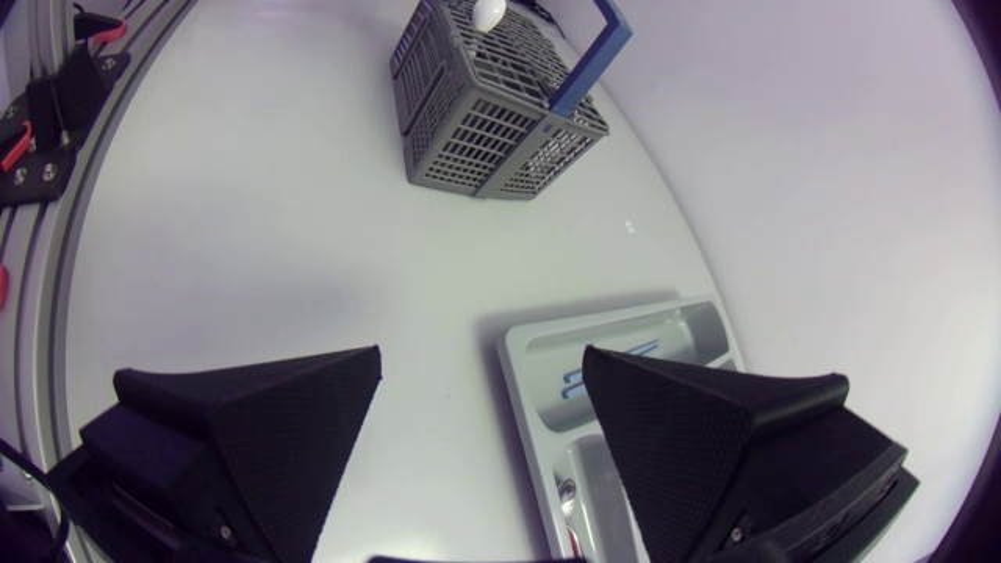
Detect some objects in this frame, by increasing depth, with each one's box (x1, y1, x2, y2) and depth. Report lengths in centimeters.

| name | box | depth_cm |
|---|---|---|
| metal spoon | [558, 479, 582, 557] | 22.5 |
| gray plastic cutlery basket | [391, 0, 630, 200] | 24.1 |
| white spoon | [472, 0, 507, 33] | 25.0 |

